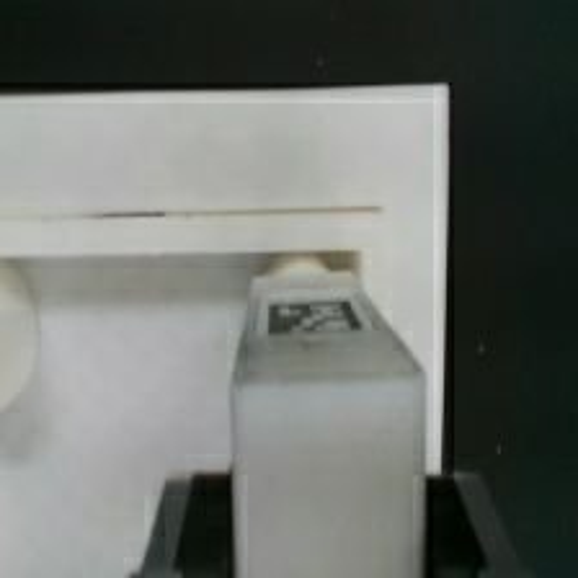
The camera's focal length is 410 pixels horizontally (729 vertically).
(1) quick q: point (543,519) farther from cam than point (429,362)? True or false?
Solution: true
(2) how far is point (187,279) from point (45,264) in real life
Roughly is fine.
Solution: ~5 cm
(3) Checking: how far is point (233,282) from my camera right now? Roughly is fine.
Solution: ~15 cm
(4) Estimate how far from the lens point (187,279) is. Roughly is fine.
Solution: ~15 cm
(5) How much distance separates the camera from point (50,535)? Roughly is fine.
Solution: ~16 cm
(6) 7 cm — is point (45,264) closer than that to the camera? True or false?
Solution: false
